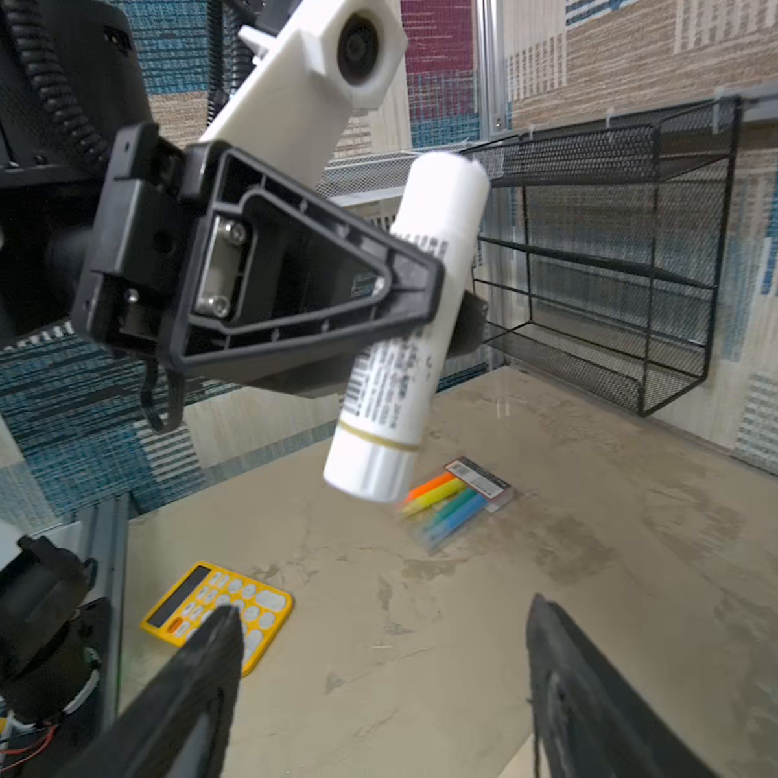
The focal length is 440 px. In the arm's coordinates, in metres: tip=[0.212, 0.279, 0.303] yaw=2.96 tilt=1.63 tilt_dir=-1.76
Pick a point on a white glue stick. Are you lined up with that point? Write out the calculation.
White glue stick: pixel (395, 374)
Where the gripper would land if lowered vertically: below the image
Gap right in the image ≈ 0.010 m
Gap up in the image ≈ 0.041 m
Image right, in the arm's axes = (cos(yaw), sin(yaw)) = (cos(2.96), sin(2.96)) = (-0.984, 0.181)
Image up, in the arm's axes = (-sin(yaw), cos(yaw)) = (-0.181, -0.984)
Move = gap right × image right + gap up × image up = 0.010 × (-0.984, 0.181) + 0.041 × (-0.181, -0.984) = (-0.017, -0.039) m
New position = tip + move = (0.212, 0.279) + (-0.017, -0.039) = (0.195, 0.240) m
Length of the move = √((-0.017)² + (-0.039)²) = 0.043 m
Lined up (within 0.02 m)? 0.043 ≥ 0.02, so no
